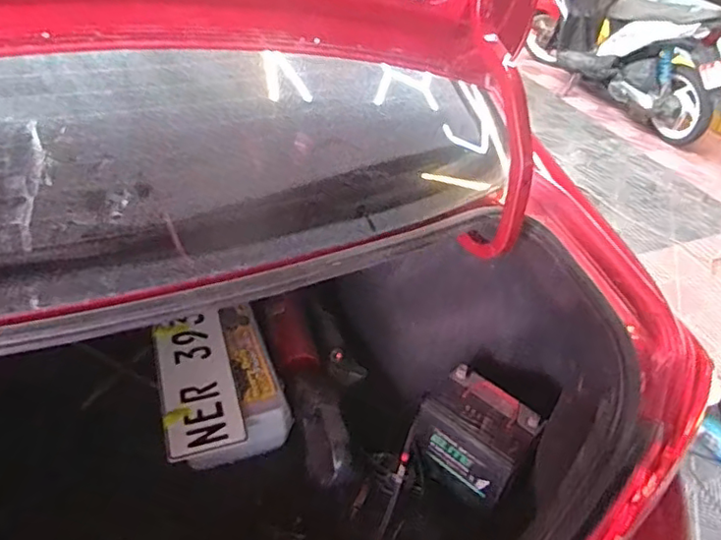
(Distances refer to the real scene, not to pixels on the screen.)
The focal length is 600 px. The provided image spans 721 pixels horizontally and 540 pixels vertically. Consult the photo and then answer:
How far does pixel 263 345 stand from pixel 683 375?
80.0 cm

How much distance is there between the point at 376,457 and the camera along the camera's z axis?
116.3 centimetres

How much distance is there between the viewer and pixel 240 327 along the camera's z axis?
1278 mm

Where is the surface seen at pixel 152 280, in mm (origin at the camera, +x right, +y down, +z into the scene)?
(-221, 11, 635)

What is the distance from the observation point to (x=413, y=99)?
872mm

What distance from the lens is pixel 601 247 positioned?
833 mm

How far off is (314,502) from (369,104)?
0.733m

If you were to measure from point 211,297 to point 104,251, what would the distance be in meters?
0.122

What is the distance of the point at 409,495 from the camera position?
3.594ft

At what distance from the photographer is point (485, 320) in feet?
3.784

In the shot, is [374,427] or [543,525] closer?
[543,525]

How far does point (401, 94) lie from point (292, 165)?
0.228 meters

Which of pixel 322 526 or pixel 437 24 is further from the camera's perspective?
pixel 322 526

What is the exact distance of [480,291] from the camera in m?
1.163

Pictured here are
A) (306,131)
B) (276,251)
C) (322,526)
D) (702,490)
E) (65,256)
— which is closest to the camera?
(65,256)

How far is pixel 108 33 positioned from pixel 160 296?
297 mm

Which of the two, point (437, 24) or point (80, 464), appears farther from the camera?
point (80, 464)

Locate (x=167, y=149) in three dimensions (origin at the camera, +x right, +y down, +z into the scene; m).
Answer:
(-0.222, -0.139, 0.686)

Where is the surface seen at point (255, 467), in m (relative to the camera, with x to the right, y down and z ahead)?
(-0.208, 0.392, 1.186)

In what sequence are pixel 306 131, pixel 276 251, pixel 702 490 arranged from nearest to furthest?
pixel 276 251 → pixel 306 131 → pixel 702 490

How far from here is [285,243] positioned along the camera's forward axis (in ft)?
2.307

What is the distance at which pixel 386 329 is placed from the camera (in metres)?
1.286

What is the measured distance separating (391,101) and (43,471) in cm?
89.0
